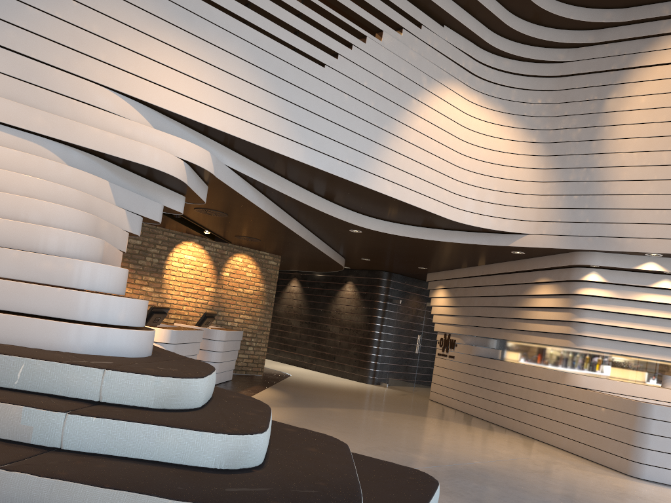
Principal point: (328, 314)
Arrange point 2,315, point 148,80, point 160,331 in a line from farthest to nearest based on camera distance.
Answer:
point 160,331
point 148,80
point 2,315

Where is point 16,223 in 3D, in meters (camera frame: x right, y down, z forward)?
(-1.89, -0.55, 3.50)

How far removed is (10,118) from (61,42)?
0.73m

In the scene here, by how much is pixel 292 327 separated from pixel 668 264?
1016 centimetres

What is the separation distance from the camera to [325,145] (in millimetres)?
6146

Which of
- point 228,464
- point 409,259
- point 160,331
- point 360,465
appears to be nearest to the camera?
point 228,464

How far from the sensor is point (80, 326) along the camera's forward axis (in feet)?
10.4

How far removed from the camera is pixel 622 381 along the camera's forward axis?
8.15 metres

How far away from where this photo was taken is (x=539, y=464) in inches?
270

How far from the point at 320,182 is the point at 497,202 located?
8.82 ft

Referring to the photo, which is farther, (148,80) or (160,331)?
(160,331)

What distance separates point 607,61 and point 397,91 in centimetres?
293

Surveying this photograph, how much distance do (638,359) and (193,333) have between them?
6.20 metres

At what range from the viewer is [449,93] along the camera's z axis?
7.44m

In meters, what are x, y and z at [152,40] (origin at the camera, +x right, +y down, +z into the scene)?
(-1.47, -2.28, 4.80)

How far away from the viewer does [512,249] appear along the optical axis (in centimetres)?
819

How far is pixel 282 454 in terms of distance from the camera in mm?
3072

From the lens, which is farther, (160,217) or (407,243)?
(407,243)

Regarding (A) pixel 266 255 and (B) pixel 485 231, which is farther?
(A) pixel 266 255

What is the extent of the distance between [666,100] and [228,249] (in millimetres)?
7511

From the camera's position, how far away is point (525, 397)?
9.10 meters

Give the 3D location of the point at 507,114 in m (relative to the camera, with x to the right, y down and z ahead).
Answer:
(2.45, -2.74, 7.93)

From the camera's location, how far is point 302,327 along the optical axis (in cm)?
1556
